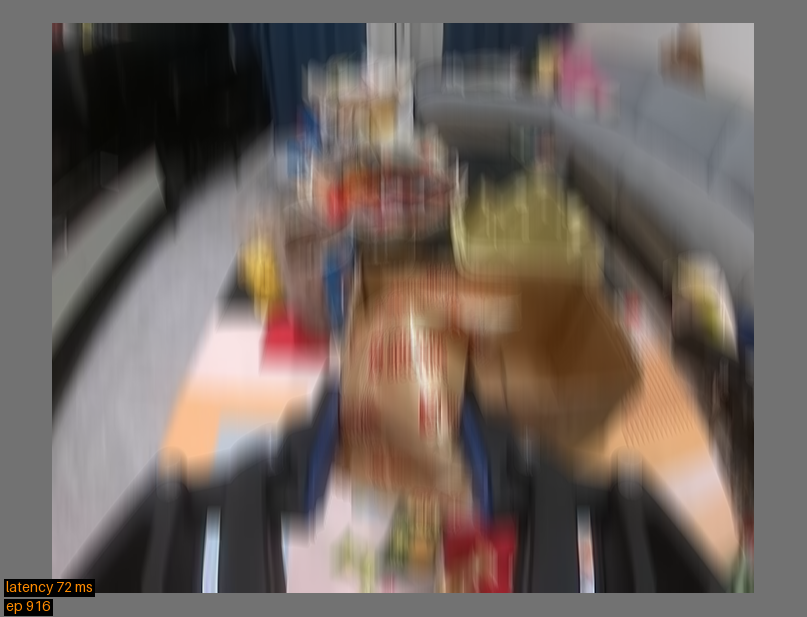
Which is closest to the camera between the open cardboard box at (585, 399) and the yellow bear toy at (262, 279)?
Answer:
the open cardboard box
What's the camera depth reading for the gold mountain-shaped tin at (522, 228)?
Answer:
40.1 centimeters
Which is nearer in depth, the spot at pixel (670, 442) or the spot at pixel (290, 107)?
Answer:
the spot at pixel (670, 442)
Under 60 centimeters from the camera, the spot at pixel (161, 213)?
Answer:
no
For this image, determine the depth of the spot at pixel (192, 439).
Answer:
33.7 centimeters
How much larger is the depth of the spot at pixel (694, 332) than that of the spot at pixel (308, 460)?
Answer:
3.7 centimeters
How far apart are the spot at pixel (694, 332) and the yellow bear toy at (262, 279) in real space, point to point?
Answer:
47.4 centimeters
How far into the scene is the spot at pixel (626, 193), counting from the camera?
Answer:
110.7 centimeters
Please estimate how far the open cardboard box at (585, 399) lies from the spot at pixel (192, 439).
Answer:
40.2 centimeters
